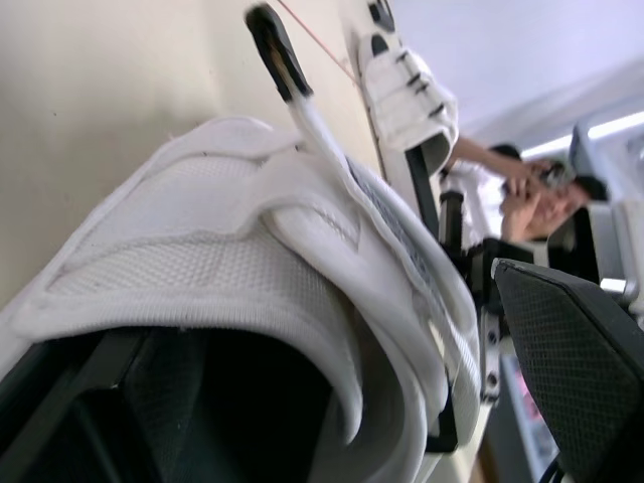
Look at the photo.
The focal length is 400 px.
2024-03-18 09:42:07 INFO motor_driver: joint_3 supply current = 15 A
1. Can you see whether the white strap at [320, 245] or the spot at pixel [564, 233] is farther from the camera?
The spot at pixel [564, 233].
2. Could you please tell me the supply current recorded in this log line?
It is 15 A.
3. Which of the spot at pixel [48, 78] and the spot at pixel [453, 131] is at the greater distance from the camera?
The spot at pixel [453, 131].
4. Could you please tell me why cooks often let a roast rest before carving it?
Resting lets the juices settle back through the meat, so less is lost when it is carved.
5. Tell me the distance between the spot at pixel [406, 310] and the white strap at [320, 245].
0.9in.
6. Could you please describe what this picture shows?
A close-up, tilted view shows white mesh fabric items with straps on a pale tabletop, with black gripper parts in the foreground and a blurry person in the background.
7. camera to the spot at pixel [185, 112] distance pls
6.1in.
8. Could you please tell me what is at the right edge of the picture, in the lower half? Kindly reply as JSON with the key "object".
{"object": "black textured gripper finger"}
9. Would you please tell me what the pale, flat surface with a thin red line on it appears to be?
It appears to be a tabletop.
